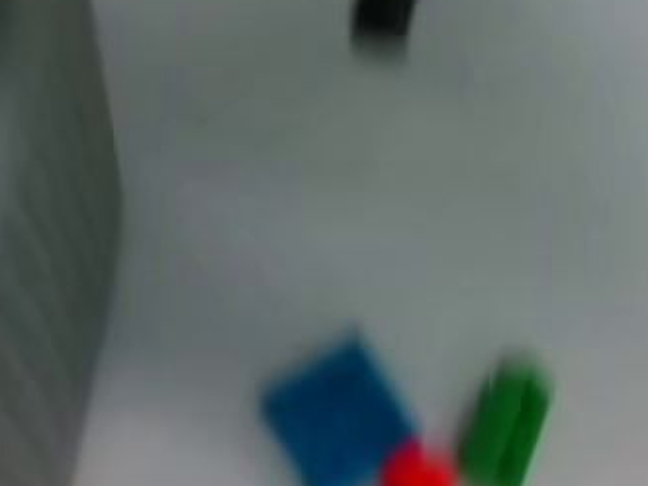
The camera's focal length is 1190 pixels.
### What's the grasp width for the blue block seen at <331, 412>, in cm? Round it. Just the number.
3

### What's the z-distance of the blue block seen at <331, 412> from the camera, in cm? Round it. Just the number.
31

